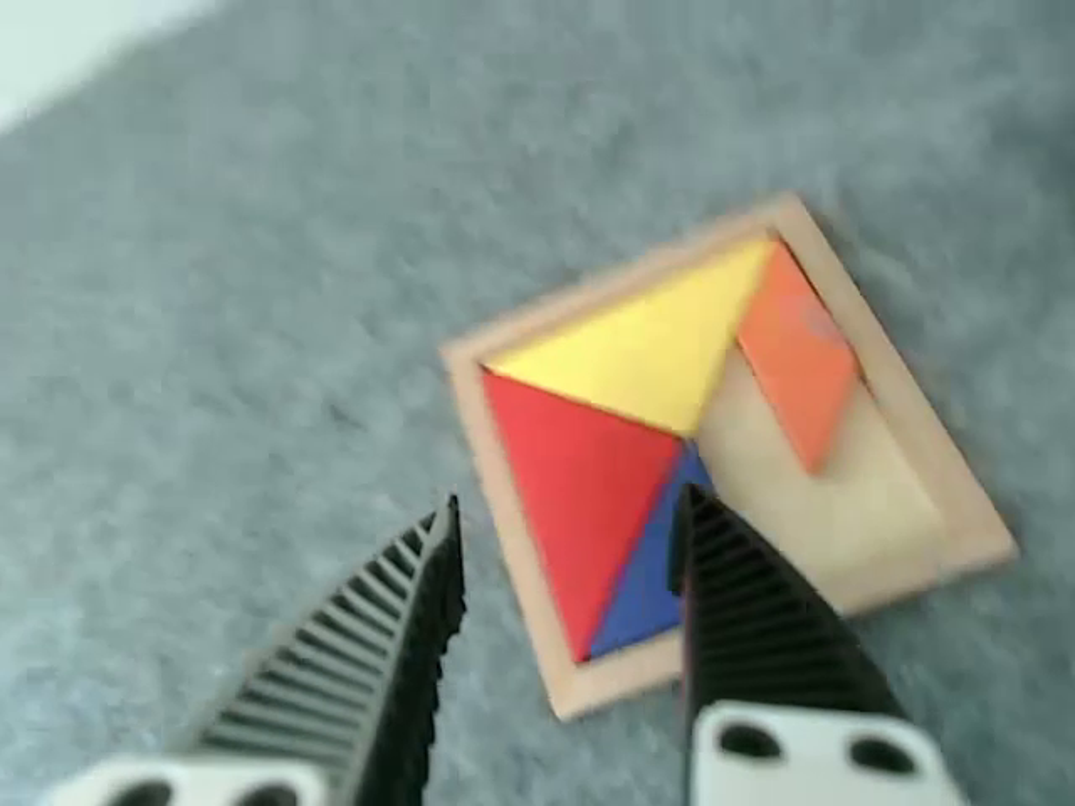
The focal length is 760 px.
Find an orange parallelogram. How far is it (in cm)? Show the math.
Pixel: (797, 356)
Endpoints: (756, 377), (841, 332)
Size in pixels = √((841 - 756)² + (377 - 332)²) = 96 px
True size ≈ 2.6 cm
Depth = focal length × true size / size in pixels = 760 × 2.6 / 96 = 20.6 cm
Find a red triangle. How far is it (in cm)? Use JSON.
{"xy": [580, 477], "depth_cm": 21.6}
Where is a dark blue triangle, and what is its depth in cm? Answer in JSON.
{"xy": [647, 583], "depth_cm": 20.3}
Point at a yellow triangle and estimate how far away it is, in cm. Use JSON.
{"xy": [647, 346], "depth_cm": 22.8}
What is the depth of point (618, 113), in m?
0.276
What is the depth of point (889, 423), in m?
0.203
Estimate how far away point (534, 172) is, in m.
0.278
